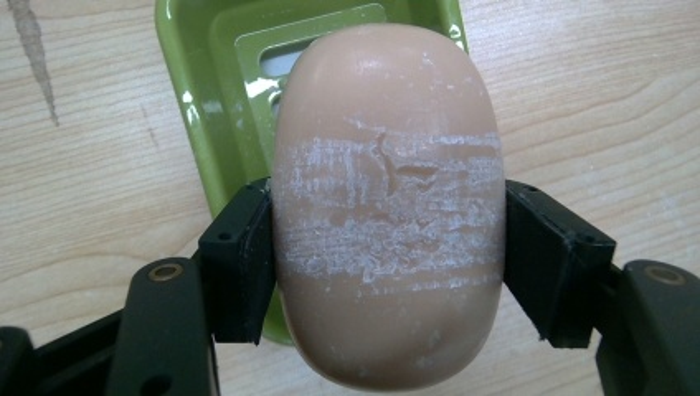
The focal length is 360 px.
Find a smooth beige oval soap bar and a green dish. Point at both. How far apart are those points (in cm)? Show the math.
Smooth beige oval soap bar: at (390, 183), depth ≈ 7.0 cm
Green dish: at (231, 40), depth ≈ 13.5 cm
Gap across the image ≈ 7.7 cm
Depth gap = 13.5 − 7.0 = 6.5 cm
Distance = √(gap across the image² + depth gap²) = √(7.7² + 6.5²) = 10.1 cm
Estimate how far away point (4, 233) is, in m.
0.15
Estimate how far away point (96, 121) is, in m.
0.15
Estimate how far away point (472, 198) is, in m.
0.07
